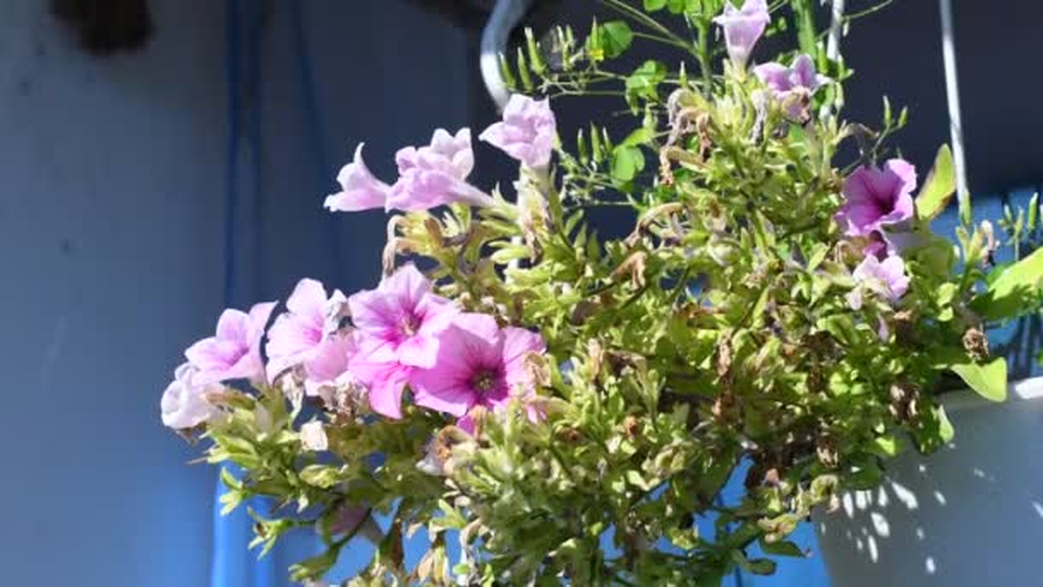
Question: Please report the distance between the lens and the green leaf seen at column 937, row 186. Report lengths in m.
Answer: About 1.03 metres from the camera.

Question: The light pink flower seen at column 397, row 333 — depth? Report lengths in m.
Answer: It's 0.98 metres away.

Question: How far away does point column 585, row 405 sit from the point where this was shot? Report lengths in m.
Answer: I'd say 0.96 metres.

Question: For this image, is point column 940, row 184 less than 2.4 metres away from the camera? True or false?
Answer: True

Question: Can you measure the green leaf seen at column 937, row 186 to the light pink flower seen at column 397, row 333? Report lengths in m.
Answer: It's about 0.28 metres.

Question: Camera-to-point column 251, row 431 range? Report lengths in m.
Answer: Its depth is about 1.00 metres.

